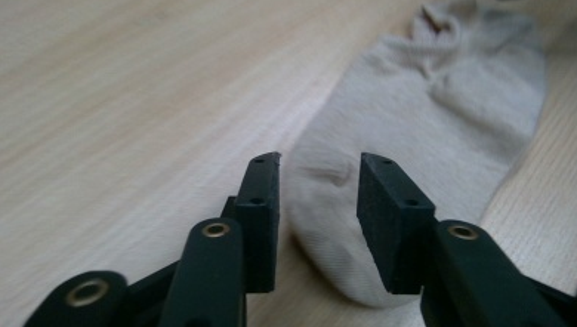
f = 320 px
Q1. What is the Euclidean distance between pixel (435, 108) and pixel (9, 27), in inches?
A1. Straight line: 8.7 inches.

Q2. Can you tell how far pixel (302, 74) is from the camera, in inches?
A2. That's 6.3 inches.

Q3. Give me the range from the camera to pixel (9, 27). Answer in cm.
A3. Looks like 16.7 centimeters.

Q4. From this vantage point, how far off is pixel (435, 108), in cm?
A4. I'd say 14.8 centimeters.

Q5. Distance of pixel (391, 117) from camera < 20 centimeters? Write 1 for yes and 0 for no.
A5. 1

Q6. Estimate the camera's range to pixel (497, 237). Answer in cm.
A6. 12.7 centimeters.

